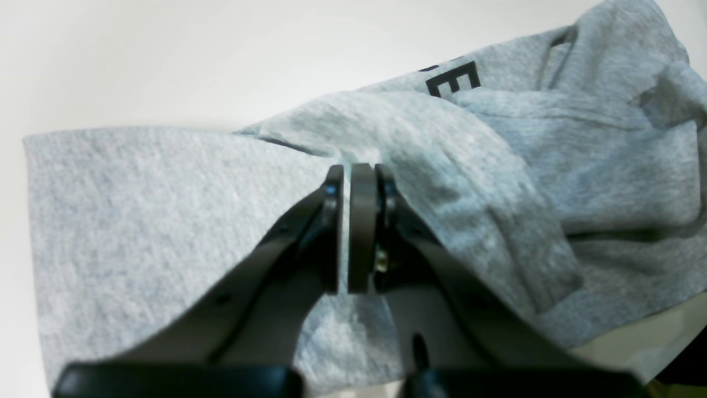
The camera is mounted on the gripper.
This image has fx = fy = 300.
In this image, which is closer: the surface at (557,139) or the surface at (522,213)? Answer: surface at (522,213)
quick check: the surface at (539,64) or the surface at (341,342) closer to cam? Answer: surface at (341,342)
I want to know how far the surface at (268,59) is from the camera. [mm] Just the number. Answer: 183
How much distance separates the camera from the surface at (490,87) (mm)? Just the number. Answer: 186
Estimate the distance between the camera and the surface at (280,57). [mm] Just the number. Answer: 184
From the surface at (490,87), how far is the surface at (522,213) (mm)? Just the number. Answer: 89
